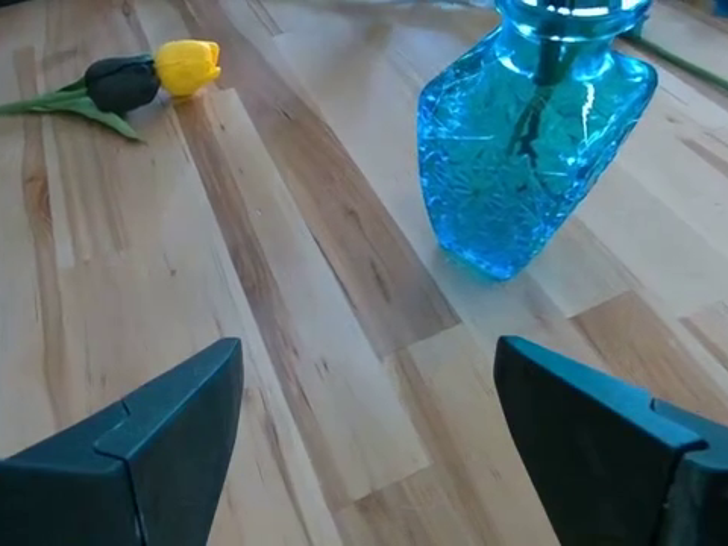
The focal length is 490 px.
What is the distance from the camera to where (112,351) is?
22.3 centimetres

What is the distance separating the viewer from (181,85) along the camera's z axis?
319mm

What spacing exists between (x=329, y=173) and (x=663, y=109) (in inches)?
8.38

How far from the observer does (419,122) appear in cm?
19.4

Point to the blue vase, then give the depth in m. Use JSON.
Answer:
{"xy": [533, 144], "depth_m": 0.171}

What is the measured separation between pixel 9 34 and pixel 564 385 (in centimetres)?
50.0

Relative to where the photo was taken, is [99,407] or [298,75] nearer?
[99,407]

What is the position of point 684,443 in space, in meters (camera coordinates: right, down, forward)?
(0.040, 0.021, 0.064)

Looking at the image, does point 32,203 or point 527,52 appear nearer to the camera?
point 527,52

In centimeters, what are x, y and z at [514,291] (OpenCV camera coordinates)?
(7.2, 0.9, 24.1)

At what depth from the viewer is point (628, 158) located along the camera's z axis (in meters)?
0.293

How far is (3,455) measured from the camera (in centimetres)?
19.5

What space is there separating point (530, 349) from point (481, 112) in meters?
0.104

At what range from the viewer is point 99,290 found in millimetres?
243

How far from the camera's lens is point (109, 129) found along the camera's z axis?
0.315 m

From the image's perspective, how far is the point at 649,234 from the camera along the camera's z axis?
0.261 m

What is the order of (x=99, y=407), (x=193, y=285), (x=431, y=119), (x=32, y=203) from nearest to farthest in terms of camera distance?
(x=431, y=119)
(x=99, y=407)
(x=193, y=285)
(x=32, y=203)

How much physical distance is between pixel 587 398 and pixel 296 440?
147 millimetres
